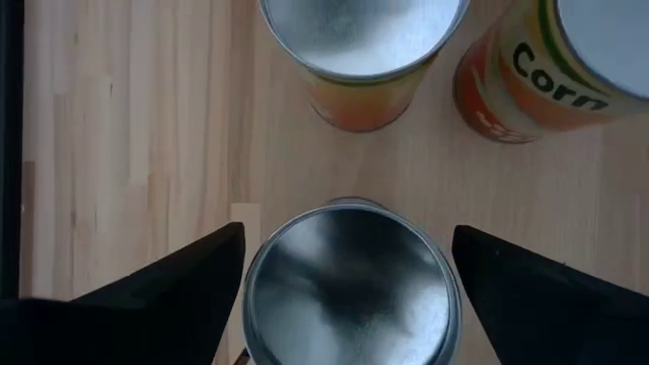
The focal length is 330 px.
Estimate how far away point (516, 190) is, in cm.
19.0
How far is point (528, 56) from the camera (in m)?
0.117
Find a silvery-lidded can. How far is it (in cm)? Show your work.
Location: (349, 294)
Edges: (244, 281), (455, 281)
Size in pixels = 455 - 244 = 211 px
Real size ≈ 6.4 cm
Distance = focal length * real size / size in pixels = 330 * 6.4 / 211 = 10.0 cm
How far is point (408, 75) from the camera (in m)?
0.113
